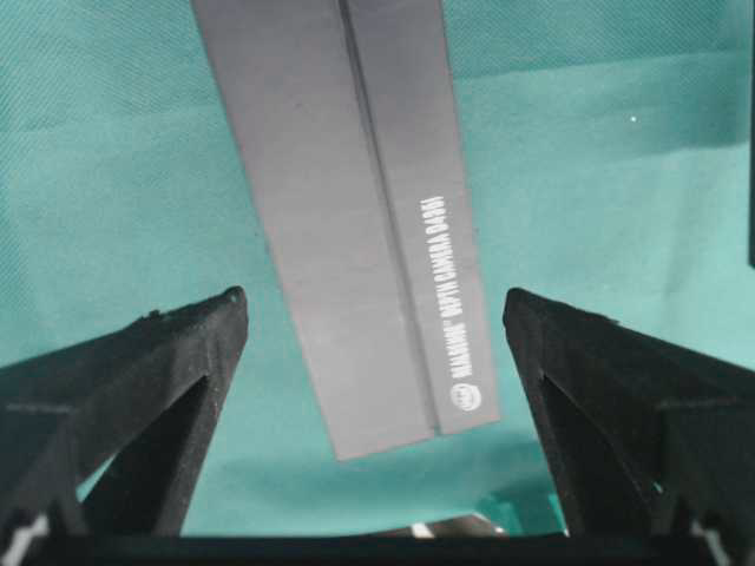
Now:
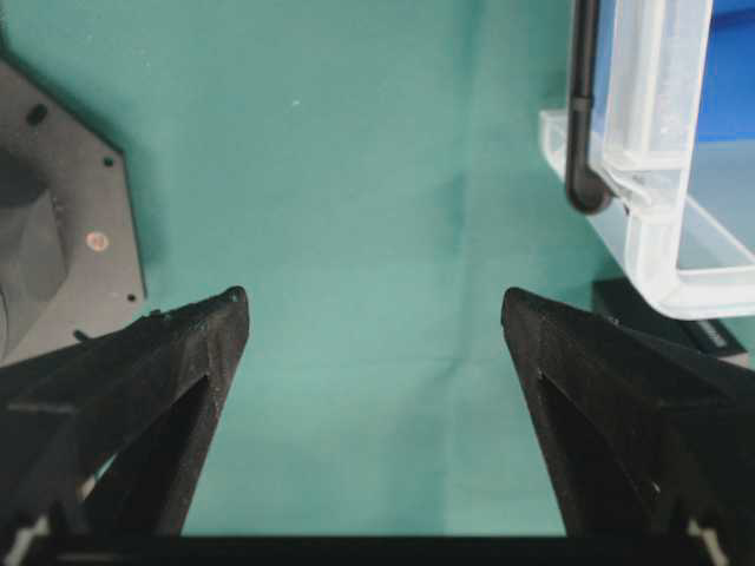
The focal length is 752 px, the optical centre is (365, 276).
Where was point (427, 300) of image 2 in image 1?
out of view
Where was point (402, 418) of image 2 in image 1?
out of view
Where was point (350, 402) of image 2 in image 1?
out of view
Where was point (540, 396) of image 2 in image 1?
on the gripper
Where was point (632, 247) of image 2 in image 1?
out of view
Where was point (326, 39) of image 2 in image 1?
out of view
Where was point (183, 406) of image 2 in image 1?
on the gripper
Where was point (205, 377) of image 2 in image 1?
on the gripper
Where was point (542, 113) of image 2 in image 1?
out of view
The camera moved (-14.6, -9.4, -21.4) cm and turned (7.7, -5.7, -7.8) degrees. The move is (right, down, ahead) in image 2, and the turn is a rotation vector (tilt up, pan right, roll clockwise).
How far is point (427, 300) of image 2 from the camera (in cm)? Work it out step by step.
Match in image 1: out of view, so can't triangulate
Estimated depth ~ 45.1 cm
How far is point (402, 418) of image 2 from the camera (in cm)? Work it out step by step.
Match in image 1: out of view, so can't triangulate
Estimated depth ~ 49.0 cm
